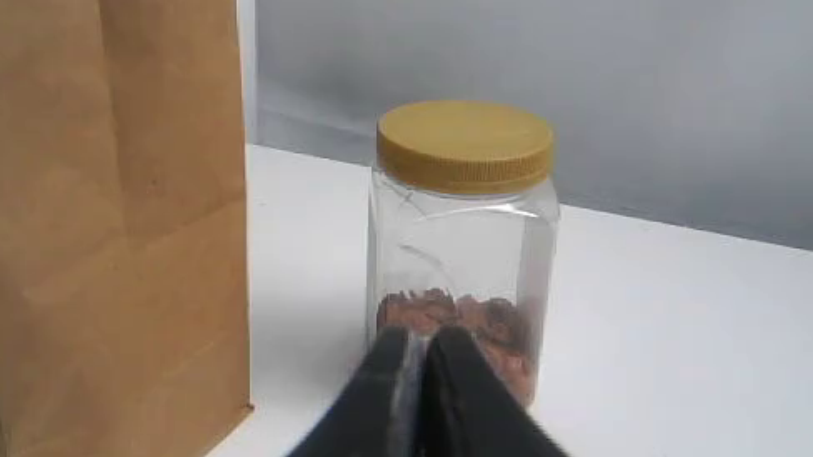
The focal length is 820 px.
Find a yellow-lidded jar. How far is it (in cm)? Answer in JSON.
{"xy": [462, 251], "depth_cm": 41.2}
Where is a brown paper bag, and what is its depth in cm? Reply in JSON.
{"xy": [64, 219], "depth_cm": 31.0}
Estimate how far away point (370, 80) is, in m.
0.941
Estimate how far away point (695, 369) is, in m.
0.518
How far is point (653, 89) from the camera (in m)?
0.800
